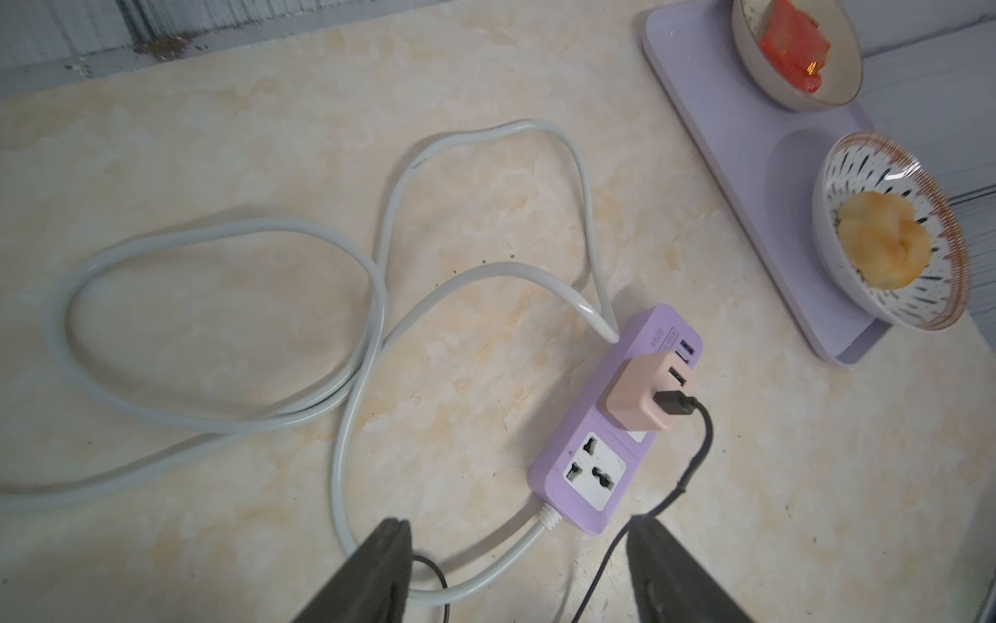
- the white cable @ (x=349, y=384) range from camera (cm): 21
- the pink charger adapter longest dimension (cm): 15
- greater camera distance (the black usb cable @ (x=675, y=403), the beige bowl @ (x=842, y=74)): beige bowl
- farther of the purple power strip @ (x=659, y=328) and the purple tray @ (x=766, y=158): purple tray
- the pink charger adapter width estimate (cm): 6
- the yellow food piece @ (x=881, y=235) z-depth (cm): 34
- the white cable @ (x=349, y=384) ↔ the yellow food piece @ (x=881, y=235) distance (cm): 49
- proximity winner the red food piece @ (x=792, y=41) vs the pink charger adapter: pink charger adapter
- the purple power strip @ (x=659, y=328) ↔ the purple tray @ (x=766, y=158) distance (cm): 25
